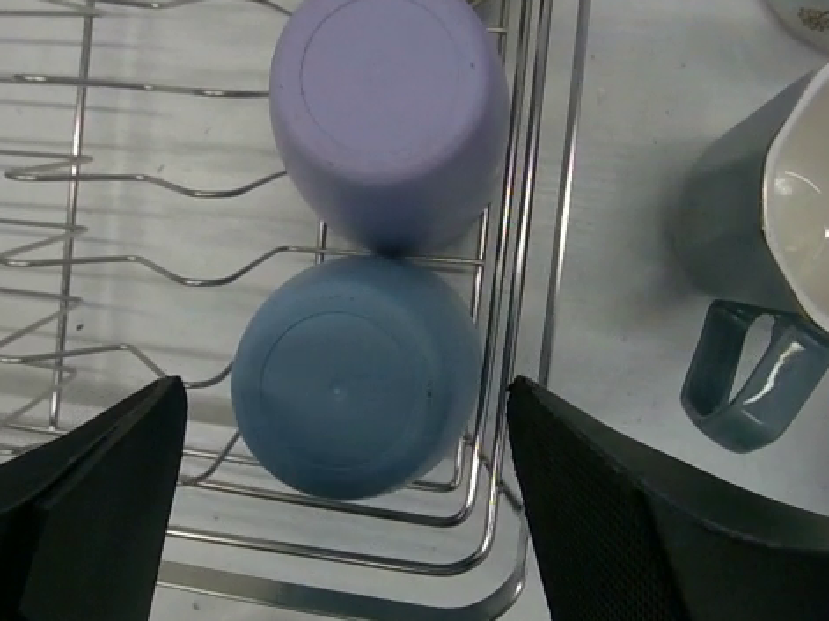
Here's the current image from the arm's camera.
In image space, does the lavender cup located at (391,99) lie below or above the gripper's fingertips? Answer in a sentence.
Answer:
The lavender cup located at (391,99) appears above the gripper's fingertips in the image.
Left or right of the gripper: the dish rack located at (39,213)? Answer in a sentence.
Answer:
To center on the dish rack located at (39,213), the arm must translate left.
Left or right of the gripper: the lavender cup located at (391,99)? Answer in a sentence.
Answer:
To center on the lavender cup located at (391,99), the arm must translate right.
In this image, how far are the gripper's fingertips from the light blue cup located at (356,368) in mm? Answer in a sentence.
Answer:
Right now, the light blue cup located at (356,368) is 12 mm from the gripper tips.
